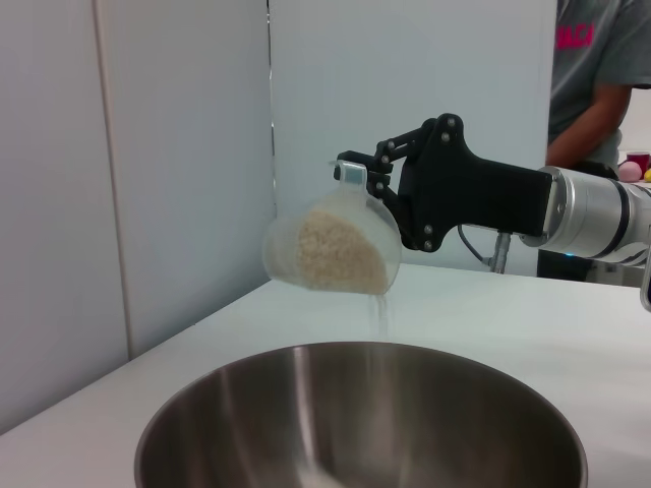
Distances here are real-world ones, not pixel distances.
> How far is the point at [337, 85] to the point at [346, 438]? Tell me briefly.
Approximately 59.3 centimeters.
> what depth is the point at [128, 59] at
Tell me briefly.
Estimated at 59.1 centimeters.
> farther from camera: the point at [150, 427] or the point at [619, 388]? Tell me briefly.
The point at [619, 388] is deeper.
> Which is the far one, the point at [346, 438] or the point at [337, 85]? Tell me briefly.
It's the point at [337, 85].
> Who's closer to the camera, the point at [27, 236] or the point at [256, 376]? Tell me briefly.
The closer one is the point at [256, 376].
